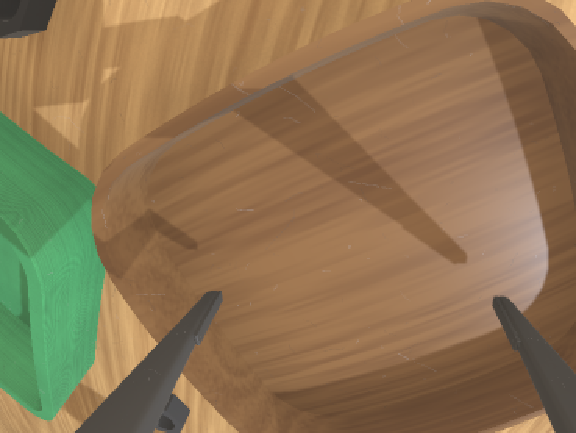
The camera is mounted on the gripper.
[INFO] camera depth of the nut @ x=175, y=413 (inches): 8
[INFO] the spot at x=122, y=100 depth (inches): 5
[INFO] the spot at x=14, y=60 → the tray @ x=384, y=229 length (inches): 7
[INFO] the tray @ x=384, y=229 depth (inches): 5
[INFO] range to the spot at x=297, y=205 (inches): 5
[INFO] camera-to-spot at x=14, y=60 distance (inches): 6
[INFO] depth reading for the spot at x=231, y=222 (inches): 6
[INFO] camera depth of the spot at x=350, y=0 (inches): 4
